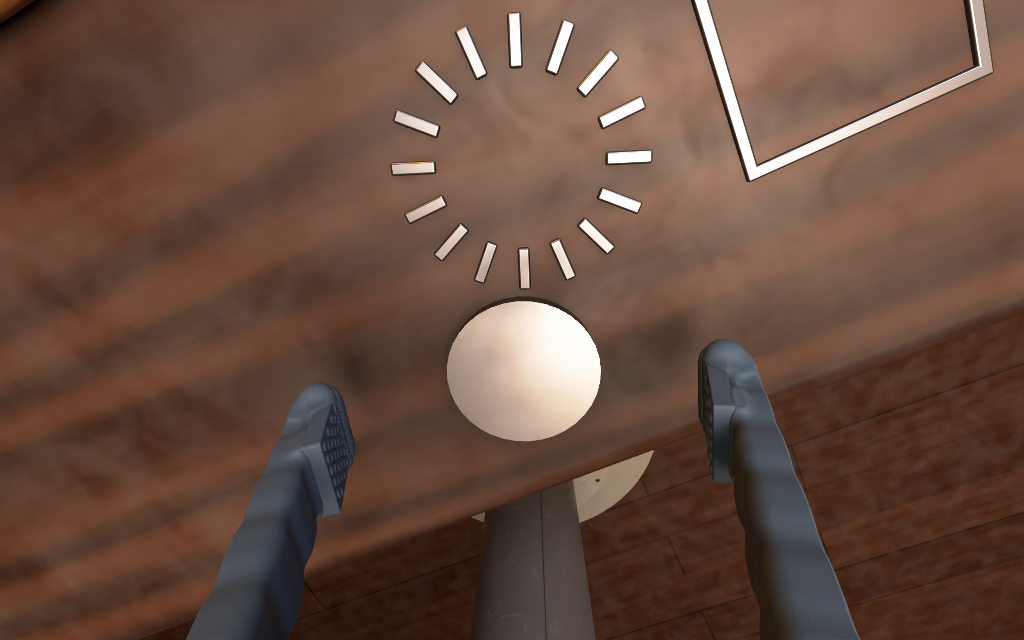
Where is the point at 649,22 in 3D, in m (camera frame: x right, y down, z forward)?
(0.048, -0.105, 0.168)

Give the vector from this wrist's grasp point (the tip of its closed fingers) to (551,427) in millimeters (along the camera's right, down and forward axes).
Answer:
(15, 19, 39)

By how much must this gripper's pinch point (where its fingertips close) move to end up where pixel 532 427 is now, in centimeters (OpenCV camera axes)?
(0.7, 1.9, 3.9)

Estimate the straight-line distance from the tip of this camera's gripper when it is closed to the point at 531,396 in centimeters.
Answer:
3.5

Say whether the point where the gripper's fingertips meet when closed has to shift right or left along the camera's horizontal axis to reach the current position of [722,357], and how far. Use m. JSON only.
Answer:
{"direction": "right", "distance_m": 0.064}

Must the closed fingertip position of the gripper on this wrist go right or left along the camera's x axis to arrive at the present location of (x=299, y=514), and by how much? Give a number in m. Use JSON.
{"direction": "left", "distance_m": 0.057}

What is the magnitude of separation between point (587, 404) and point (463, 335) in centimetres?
6.2

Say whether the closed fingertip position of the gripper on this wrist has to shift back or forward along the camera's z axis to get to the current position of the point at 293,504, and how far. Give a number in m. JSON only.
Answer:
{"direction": "back", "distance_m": 0.054}

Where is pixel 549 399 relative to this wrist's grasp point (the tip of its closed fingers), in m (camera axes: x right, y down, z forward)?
(0.014, 0.006, 0.034)

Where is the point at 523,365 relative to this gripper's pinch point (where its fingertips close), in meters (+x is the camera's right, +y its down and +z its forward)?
(0.002, -0.010, 0.029)

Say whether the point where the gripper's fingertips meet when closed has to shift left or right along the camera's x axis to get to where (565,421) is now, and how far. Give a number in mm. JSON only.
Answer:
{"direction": "right", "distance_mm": 21}

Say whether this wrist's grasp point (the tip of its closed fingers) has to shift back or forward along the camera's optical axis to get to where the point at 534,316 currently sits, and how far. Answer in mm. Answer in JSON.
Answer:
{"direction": "forward", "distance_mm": 22}

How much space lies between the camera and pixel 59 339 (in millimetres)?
215

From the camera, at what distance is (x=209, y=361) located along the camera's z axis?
216mm

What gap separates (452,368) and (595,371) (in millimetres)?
61

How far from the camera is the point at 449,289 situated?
0.662ft

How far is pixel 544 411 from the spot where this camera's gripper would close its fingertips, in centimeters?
4.0

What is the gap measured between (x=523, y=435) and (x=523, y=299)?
63 millimetres

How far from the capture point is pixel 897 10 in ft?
0.540

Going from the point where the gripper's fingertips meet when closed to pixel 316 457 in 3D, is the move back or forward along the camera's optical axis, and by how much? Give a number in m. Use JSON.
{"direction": "back", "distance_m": 0.035}
